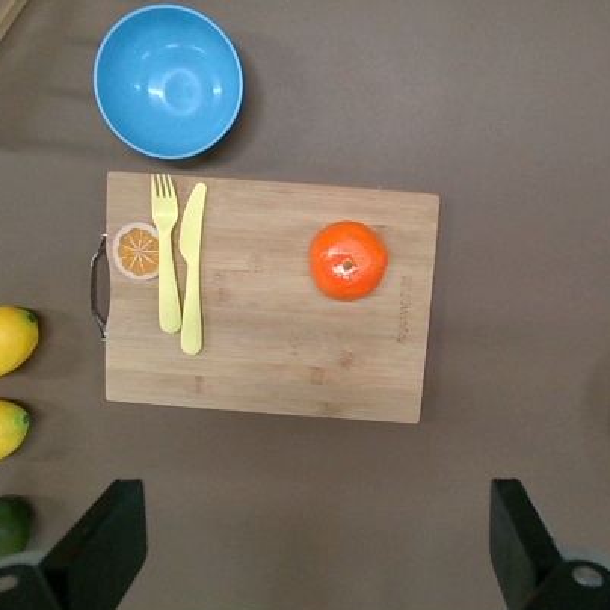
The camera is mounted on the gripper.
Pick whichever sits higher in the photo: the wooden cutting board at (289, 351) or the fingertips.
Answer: The wooden cutting board at (289, 351).
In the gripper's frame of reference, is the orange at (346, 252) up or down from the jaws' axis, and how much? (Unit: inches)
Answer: Up 1.8in.
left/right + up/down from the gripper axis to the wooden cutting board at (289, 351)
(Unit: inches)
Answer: Left 2.4in, down 2.3in.
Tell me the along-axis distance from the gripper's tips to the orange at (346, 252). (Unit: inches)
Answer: 14.7in.
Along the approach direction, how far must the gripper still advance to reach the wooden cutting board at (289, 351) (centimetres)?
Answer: 43.4cm.
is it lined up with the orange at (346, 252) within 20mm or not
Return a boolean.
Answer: False
